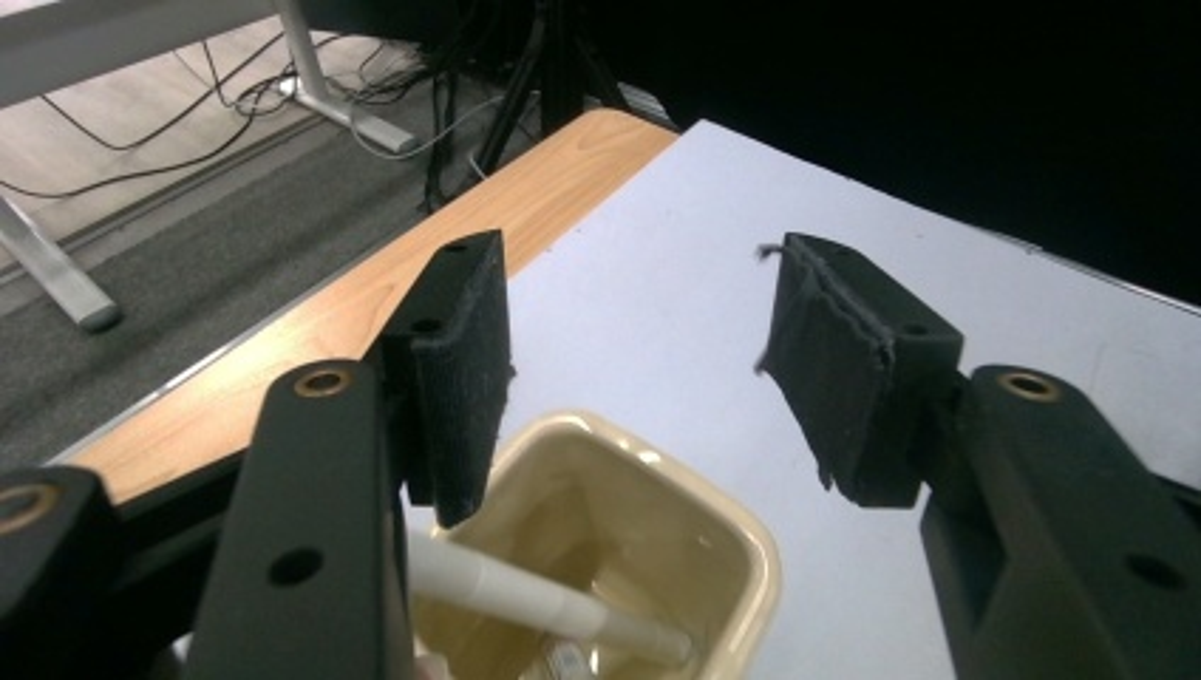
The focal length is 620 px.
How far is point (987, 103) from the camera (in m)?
1.076
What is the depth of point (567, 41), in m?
1.381
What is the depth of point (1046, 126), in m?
1.045
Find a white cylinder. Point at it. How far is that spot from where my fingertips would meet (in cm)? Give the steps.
Where the fingertips would meet: at (627, 313), depth ≈ 10.8 cm
White cylinder: at (460, 576), depth ≈ 14.5 cm
Forward = object depth − fingertip depth = 14.5 − 10.8 = 3.7 cm
Right of the fingertips ≈ -3.8 cm
Down from the fingertips ≈ 6.1 cm
Total distance = √(forward² + right² + down²) = √(3.7² + (-3.8)² + 6.1²) = 8.1 cm
